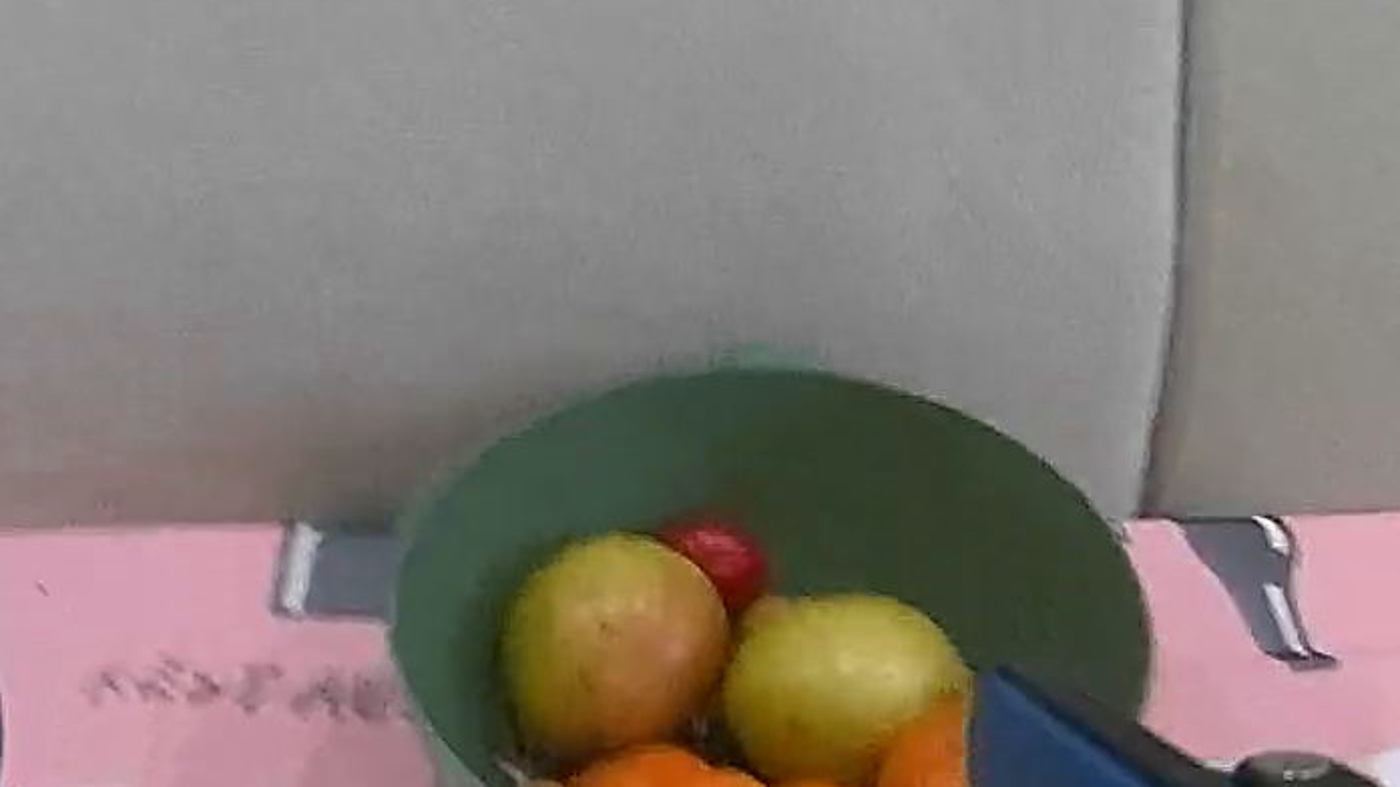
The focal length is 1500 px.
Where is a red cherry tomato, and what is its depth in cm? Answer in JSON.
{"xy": [718, 549], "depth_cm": 43.5}
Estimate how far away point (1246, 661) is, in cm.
42.9
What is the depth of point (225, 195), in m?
0.483
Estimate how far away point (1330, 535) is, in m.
0.480
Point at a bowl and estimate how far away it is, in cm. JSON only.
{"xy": [864, 484], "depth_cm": 44.0}
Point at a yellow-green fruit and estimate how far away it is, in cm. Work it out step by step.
Position in the image: (617, 629)
Opposite edges: (504, 675), (721, 610)
Apparent size = √((721 - 504)² + (675 - 610)²) = 227 px
Physical size ≈ 6.2 cm
Depth = focal length × physical size / apparent size = 1500 × 6.2 / 227 = 41.0 cm
